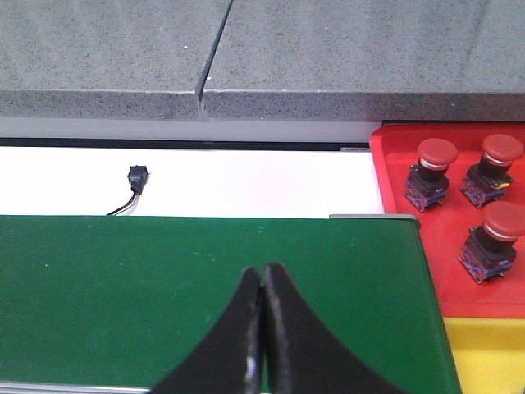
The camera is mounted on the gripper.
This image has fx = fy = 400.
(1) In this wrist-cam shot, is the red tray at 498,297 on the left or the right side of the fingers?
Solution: Right, no doubt.
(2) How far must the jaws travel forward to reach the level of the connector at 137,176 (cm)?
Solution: 36.2 centimeters or so.
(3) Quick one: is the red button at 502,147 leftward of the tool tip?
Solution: no
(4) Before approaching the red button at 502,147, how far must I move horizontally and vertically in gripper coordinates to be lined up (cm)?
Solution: The gripper should go 23.3 centimeters to the right and 3.3 centimeters down.
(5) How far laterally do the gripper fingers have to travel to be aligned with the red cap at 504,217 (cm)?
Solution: Close to 20.0 centimeters to the right.
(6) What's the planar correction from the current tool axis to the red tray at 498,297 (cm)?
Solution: The in-plane displacement from the gripper axis to the red tray at 498,297 amounts to 21.3 centimeters to the right and 15.4 centimeters down.
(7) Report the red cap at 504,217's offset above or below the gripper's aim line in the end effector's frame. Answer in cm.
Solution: The up/down move of the end effector in its own frame that lines it up with the red cap at 504,217 is 7.2 centimeters down.
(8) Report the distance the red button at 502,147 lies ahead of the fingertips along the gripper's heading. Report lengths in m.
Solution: 0.293 meters more.
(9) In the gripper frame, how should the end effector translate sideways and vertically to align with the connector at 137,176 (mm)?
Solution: To center the connector at 137,176 on the tool axis, the gripper moves 153 millimeters to the left and 88 millimeters down.
